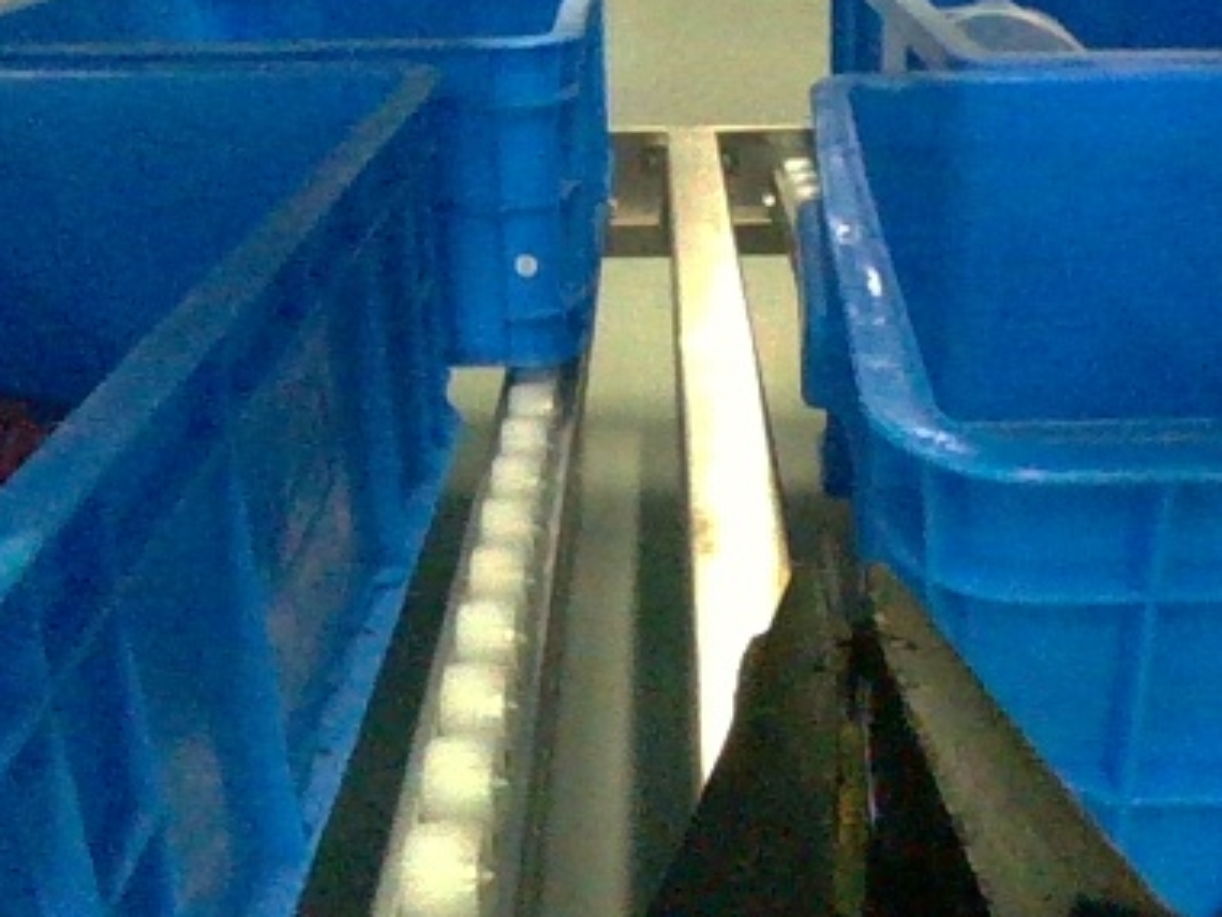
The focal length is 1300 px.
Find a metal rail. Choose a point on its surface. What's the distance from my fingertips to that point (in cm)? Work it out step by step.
Where the fingertips would meet: pixel (831, 618), depth ≈ 10.0 cm
Metal rail: pixel (721, 397), depth ≈ 61.7 cm
Ahead = object depth − fingertip depth = 61.7 − 10.0 = 51.7 cm
Right of the fingertips ≈ -0.7 cm
Down from the fingertips ≈ 1.2 cm
Distance = √(ahead² + right² + down²) = √(51.7² + (-0.7)² + 1.2²) = 51.7 cm
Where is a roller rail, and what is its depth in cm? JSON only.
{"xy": [464, 654], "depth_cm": 43.9}
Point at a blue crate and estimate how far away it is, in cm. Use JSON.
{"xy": [14, 490], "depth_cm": 21.0}
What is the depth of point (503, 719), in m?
0.41
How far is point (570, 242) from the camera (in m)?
0.63
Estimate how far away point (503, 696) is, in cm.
42.0
